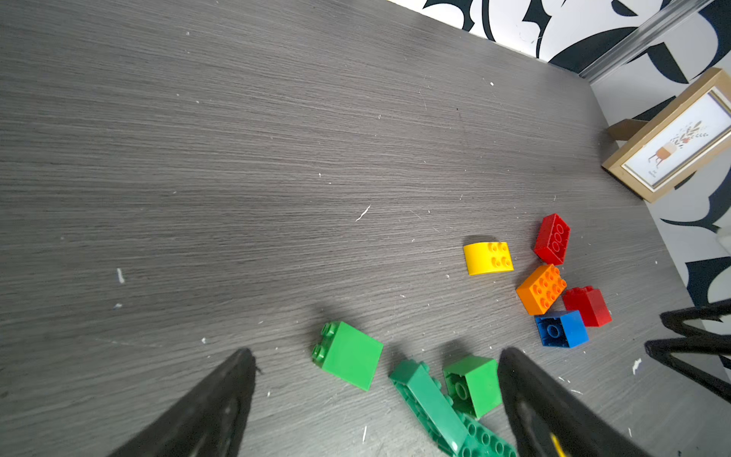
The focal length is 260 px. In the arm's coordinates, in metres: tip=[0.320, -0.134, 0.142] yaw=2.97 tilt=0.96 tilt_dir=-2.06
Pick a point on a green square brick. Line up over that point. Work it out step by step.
Green square brick: at (346, 354)
Going straight down, the gripper lands at: (308, 353)
Error right in the image ≈ 0.022 m
Error up in the image ≈ 0.000 m
Image right, in the arm's axes = (cos(yaw), sin(yaw)) = (cos(2.97), sin(2.97)) = (-0.985, 0.171)
Image up, in the arm's axes = (-sin(yaw), cos(yaw)) = (-0.171, -0.985)
Move = error right × image right + error up × image up = 0.022 × (-0.985, 0.171) + 0.000 × (-0.171, -0.985) = (-0.022, 0.004) m
New position = tip + move = (0.320, -0.134) + (-0.022, 0.004) = (0.298, -0.130) m
Distance to move = √((-0.022)² + 0.004²) = 0.022 m
Lined up already (within 0.02 m)? 0.022 ≥ 0.02, so no
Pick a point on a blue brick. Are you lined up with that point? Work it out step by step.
Blue brick: at (562, 329)
Going straight down, the gripper lands at: (308, 353)
Error right in the image ≈ 0.280 m
Error up in the image ≈ 0.018 m
Image right, in the arm's axes = (cos(yaw), sin(yaw)) = (cos(2.97), sin(2.97)) = (-0.985, 0.171)
Image up, in the arm's axes = (-sin(yaw), cos(yaw)) = (-0.171, -0.985)
Move = error right × image right + error up × image up = 0.280 × (-0.985, 0.171) + 0.018 × (-0.171, -0.985) = (-0.279, 0.030) m
New position = tip + move = (0.320, -0.134) + (-0.279, 0.030) = (0.041, -0.104) m
Distance to move = √((-0.279)² + 0.030²) = 0.281 m
Lined up (within 0.02 m)? 0.281 ≥ 0.02, so no
